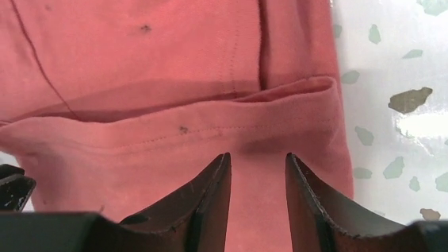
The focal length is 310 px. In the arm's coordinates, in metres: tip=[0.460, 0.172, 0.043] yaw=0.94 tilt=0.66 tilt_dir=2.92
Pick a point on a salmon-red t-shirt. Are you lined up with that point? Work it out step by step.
Salmon-red t-shirt: at (162, 49)
Going straight down, the gripper lands at: (263, 153)
Gap right in the image ≈ -0.057 m
Gap up in the image ≈ 0.050 m
Image right, in the arm's axes = (cos(yaw), sin(yaw)) = (cos(0.94), sin(0.94)) = (0.590, 0.808)
Image up, in the arm's axes = (-sin(yaw), cos(yaw)) = (-0.808, 0.590)
Move = gap right × image right + gap up × image up = -0.057 × (0.590, 0.808) + 0.050 × (-0.808, 0.590) = (-0.074, -0.017) m
Target = tip + move = (0.460, 0.172) + (-0.074, -0.017) = (0.386, 0.155) m
Length of the move = √((-0.074)² + (-0.017)²) = 0.076 m
Lined up (within 0.02 m)? 0.076 ≥ 0.02, so no
